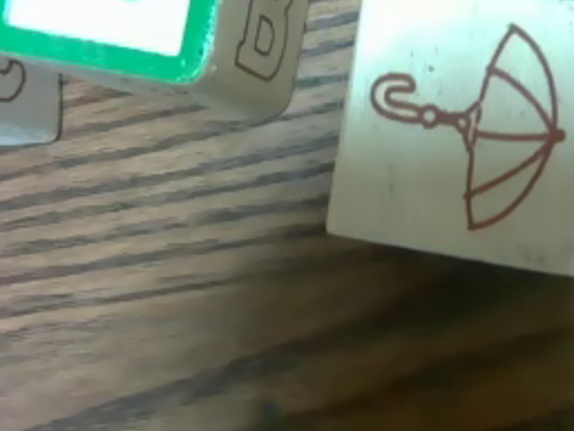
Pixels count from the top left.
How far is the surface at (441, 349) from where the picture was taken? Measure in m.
Around 0.108 m.
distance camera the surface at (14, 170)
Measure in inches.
Around 5.1 in.
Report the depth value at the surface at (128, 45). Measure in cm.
Around 9.1 cm.
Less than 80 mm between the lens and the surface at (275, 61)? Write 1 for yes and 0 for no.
0
